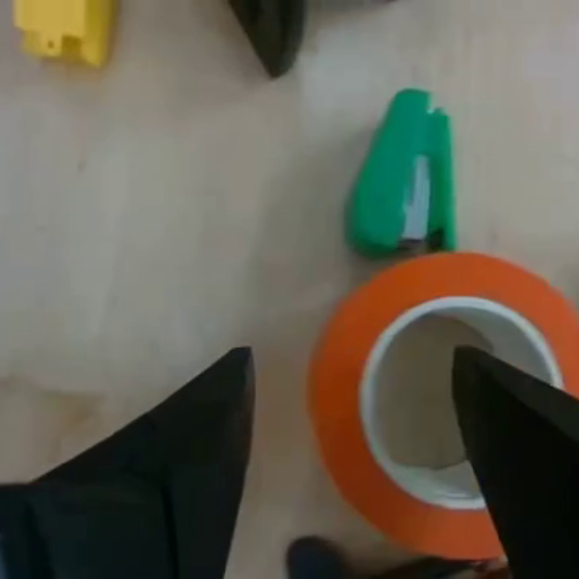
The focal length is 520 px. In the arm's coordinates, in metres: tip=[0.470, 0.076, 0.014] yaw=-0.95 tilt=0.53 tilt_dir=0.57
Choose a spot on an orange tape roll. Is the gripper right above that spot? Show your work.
Orange tape roll: pixel (423, 505)
Going straight down, the gripper lands at: (365, 378)
Offset right in the picture: about 0.011 m
Offset up in the picture: about -0.025 m
Picture right, in the arm's axes = (cos(yaw), sin(yaw)) = (cos(-0.95), sin(-0.95)) = (0.582, -0.813)
Picture up, in the arm's axes = (-sin(yaw), cos(yaw)) = (0.813, 0.582)
Move = offset right * picture right + offset up * picture up = 0.011 * (0.582, -0.813) + (-0.025) * (0.813, 0.582) = (-0.014, -0.023) m
Target = tip + move = (0.470, 0.076) + (-0.014, -0.023) = (0.456, 0.053) m
Distance to move = sqrt((-0.014)^2 + (-0.023)^2) = 0.027 m
Lined up (within 0.02 m)? 0.027 >= 0.02, so no
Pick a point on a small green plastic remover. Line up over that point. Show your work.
Small green plastic remover: pixel (402, 195)
Going straight down, the gripper lands at: (365, 378)
Offset right in the picture: about 0.010 m
Offset up in the picture: about 0.041 m
Picture right, in the arm's axes = (cos(yaw), sin(yaw)) = (cos(-0.95), sin(-0.95)) = (0.582, -0.813)
Picture up, in the arm's axes = (-sin(yaw), cos(yaw)) = (0.813, 0.582)
Move = offset right * picture right + offset up * picture up = 0.010 * (0.582, -0.813) + 0.041 * (0.813, 0.582) = (0.039, 0.016) m
Target = tip + move = (0.470, 0.076) + (0.039, 0.016) = (0.509, 0.092) m
Distance to move = sqrt(0.039^2 + 0.016^2) = 0.042 m
Already lined up (within 0.02 m)? 0.042 >= 0.02, so no
